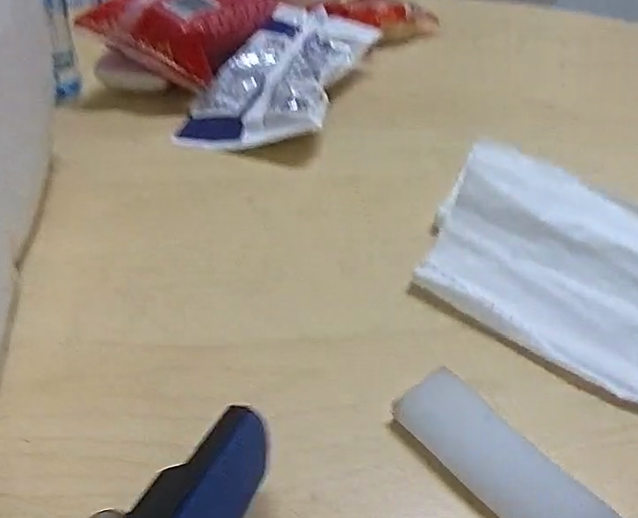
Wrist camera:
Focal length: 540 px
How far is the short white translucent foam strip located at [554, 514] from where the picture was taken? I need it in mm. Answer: The distance from the camera to the short white translucent foam strip located at [554, 514] is 121 mm.
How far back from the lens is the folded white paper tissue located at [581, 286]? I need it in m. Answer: From the lens, the folded white paper tissue located at [581, 286] is about 0.179 m away.
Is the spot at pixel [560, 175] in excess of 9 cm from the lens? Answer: yes
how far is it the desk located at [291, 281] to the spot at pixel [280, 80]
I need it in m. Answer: The distance from the desk located at [291, 281] to the spot at pixel [280, 80] is 0.117 m.
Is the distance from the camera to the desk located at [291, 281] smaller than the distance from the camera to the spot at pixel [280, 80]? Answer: yes
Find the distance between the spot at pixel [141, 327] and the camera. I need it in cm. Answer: Seen from the camera, the spot at pixel [141, 327] lies at a depth of 18.0 cm.
